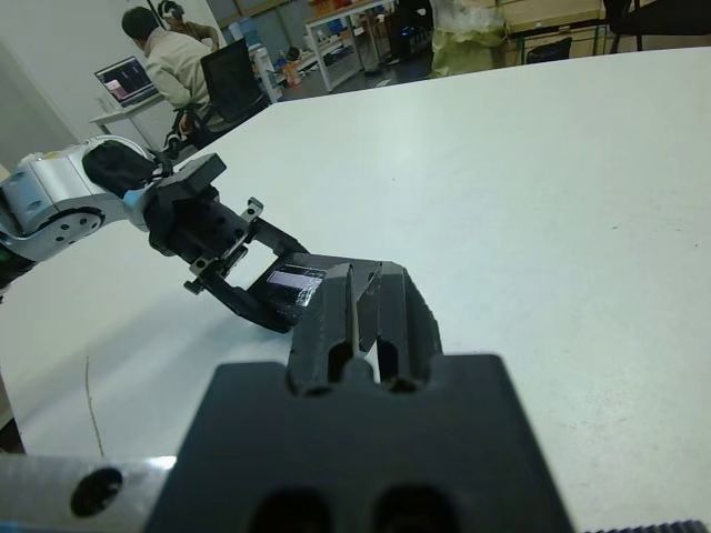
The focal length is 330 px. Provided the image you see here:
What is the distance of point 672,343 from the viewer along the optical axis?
0.178 meters

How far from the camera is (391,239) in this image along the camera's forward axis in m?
0.322

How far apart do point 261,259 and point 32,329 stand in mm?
330

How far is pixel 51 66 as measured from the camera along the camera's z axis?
271.3cm

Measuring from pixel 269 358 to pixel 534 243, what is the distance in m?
0.228

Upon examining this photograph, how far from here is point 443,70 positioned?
89.10 inches

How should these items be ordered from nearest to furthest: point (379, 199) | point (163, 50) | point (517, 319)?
point (517, 319) < point (379, 199) < point (163, 50)

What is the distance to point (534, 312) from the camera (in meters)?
0.218

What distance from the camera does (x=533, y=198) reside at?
301 mm

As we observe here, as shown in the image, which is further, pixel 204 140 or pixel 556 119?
pixel 204 140

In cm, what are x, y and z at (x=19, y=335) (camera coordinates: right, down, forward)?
(-45.1, 6.6, 41.4)

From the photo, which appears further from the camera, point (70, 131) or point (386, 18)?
point (386, 18)

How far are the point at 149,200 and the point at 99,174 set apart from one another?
42mm

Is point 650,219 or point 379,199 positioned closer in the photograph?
point 650,219

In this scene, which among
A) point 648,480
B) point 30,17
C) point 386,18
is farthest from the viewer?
point 386,18

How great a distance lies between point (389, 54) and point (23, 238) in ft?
14.871

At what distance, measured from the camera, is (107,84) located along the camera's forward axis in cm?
229.1

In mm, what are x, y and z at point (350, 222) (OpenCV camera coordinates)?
(-18, -69, 366)

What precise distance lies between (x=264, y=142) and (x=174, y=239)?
50.6 centimetres

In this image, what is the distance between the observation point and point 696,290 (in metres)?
0.194

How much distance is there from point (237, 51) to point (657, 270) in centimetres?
247.7

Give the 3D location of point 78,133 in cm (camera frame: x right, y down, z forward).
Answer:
(-266.6, -139.7, 297.8)

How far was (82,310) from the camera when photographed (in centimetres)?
41.0
